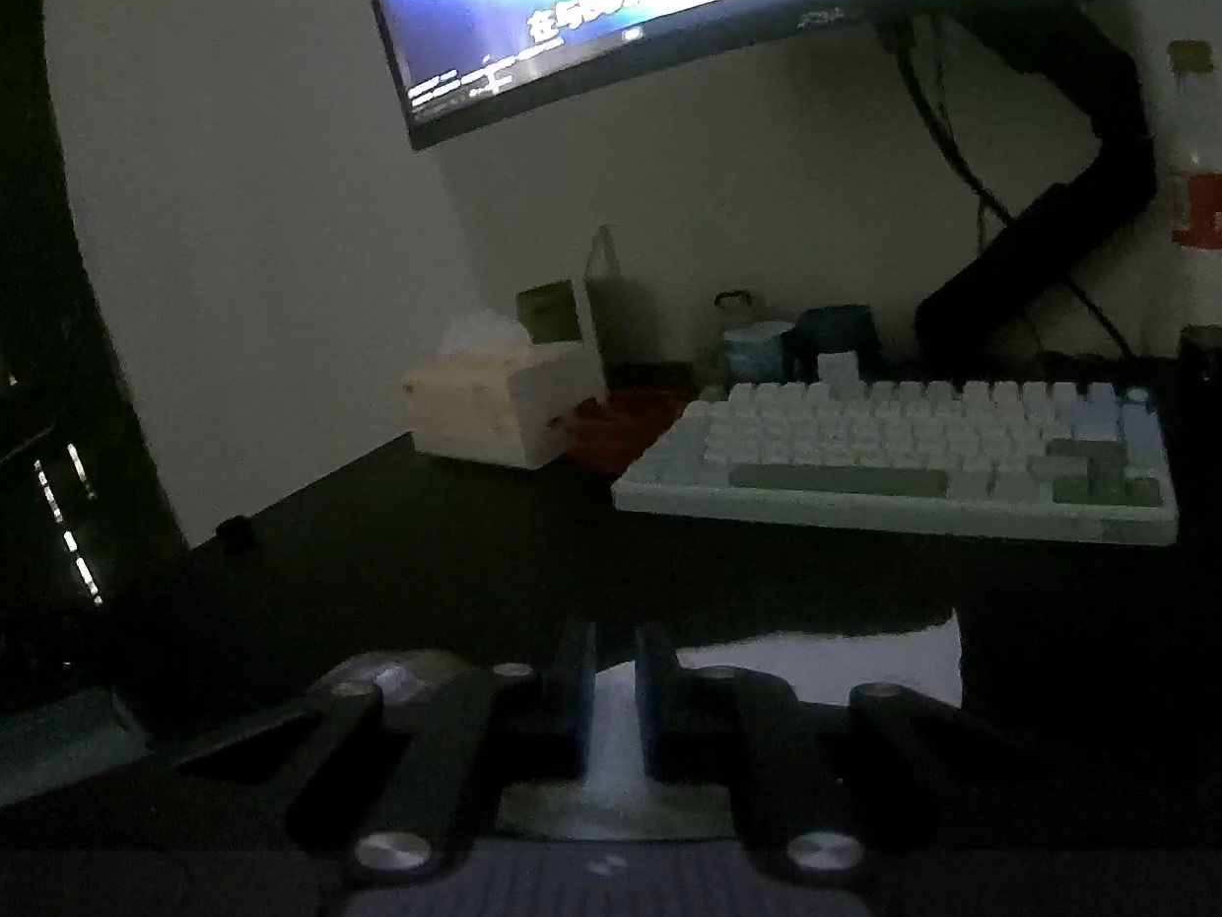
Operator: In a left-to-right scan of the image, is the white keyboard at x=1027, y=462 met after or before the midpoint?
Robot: After
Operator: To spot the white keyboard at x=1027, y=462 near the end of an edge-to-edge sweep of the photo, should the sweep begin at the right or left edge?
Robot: Left
